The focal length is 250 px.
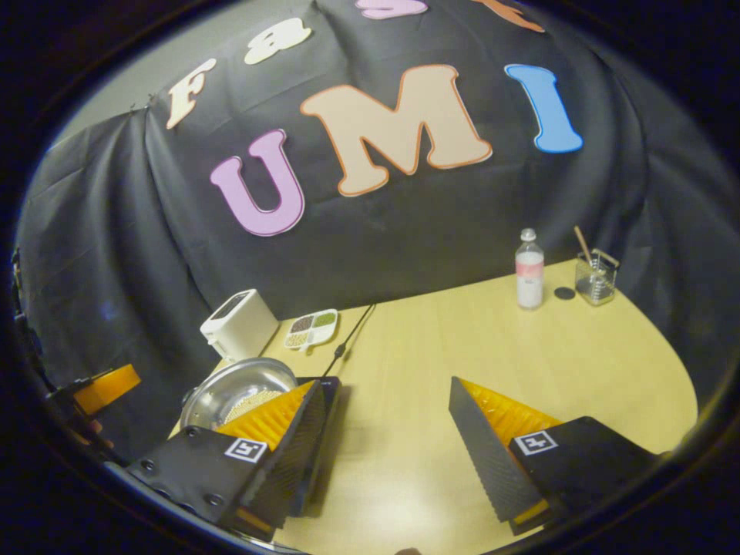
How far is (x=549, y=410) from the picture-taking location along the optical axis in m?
0.246

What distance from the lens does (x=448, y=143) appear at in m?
0.450

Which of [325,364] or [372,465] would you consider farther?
[325,364]

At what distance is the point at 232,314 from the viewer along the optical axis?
0.574 meters

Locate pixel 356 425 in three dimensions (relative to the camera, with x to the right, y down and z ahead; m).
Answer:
(-0.026, 0.285, 0.352)

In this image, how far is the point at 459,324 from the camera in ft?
1.709

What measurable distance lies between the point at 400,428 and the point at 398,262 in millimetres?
441

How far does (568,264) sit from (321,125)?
781mm

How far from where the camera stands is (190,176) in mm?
562

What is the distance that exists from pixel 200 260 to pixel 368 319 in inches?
23.90

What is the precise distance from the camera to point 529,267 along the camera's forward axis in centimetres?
42.5

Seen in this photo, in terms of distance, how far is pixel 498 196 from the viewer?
1.635 ft

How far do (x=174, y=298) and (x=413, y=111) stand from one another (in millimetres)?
1006

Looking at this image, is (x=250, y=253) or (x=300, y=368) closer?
(x=300, y=368)

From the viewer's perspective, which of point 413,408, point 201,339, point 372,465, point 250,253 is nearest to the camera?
point 372,465

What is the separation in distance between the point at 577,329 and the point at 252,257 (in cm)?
84.1

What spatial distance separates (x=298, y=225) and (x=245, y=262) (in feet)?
0.755

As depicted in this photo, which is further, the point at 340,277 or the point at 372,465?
the point at 340,277

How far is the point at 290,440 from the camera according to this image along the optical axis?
0.078 m

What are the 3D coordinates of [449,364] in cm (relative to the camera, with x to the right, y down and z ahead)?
(14.9, 18.6, 42.2)

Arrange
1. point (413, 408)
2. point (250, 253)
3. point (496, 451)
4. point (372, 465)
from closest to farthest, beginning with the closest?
point (496, 451)
point (372, 465)
point (413, 408)
point (250, 253)

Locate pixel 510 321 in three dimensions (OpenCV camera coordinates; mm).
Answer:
(301, 107, 463)

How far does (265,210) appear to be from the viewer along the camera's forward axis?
59.5cm
